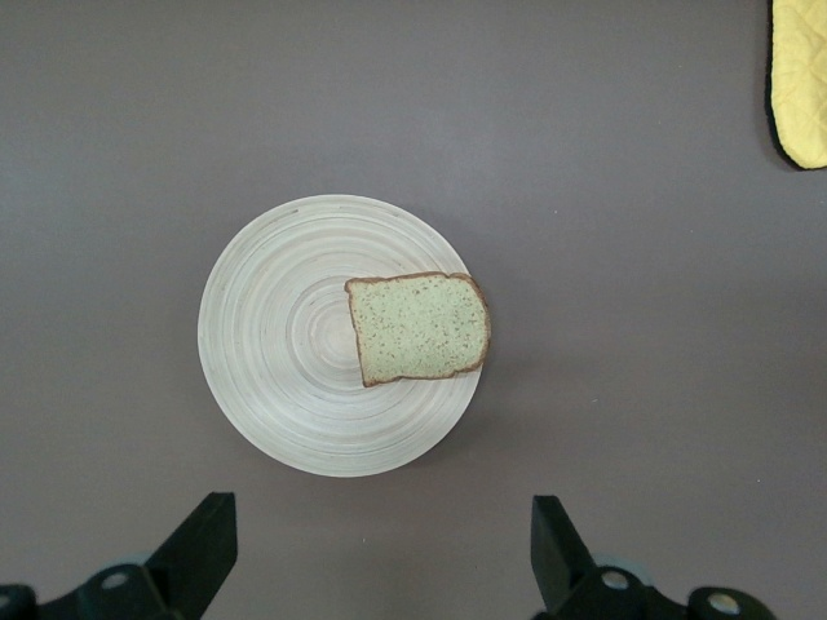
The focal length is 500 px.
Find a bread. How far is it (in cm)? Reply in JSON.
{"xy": [420, 323], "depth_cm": 50.8}
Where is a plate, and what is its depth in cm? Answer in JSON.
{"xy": [277, 336], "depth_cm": 54.8}
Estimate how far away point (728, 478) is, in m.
0.560
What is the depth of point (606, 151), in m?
0.521
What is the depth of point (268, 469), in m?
0.581
